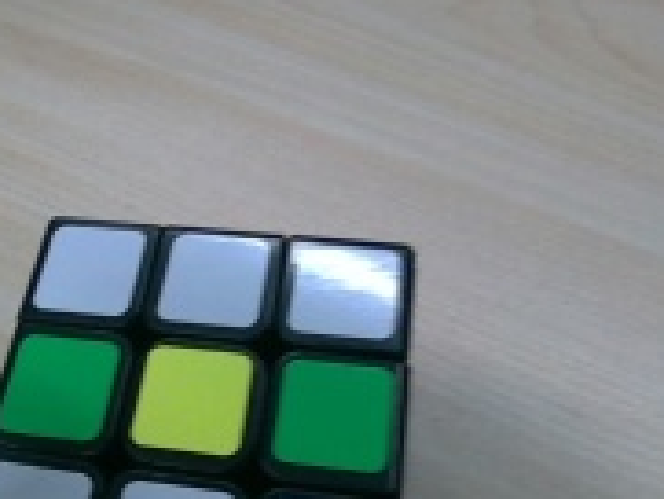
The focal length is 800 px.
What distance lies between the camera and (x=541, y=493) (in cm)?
15.5

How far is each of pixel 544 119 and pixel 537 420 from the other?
78 mm

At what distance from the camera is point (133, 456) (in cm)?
10.3

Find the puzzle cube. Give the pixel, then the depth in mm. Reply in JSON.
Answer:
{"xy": [192, 427], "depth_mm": 105}

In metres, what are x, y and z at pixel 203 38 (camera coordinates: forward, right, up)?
(0.218, -0.035, 0.057)

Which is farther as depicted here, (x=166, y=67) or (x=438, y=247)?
(x=166, y=67)

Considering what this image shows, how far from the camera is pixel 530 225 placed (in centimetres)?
18.7

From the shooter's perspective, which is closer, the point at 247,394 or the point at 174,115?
the point at 247,394

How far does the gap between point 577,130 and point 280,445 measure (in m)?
0.130

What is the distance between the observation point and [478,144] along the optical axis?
199 millimetres

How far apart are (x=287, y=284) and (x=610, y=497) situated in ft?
0.271

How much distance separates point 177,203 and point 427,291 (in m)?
0.062

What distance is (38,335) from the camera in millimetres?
111

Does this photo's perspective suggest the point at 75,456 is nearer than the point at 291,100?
Yes

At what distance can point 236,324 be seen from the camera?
0.112 metres

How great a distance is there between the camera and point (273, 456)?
0.103 metres

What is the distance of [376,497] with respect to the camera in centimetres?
10.1

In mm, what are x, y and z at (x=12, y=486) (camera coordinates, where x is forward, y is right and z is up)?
(101, -43, -31)
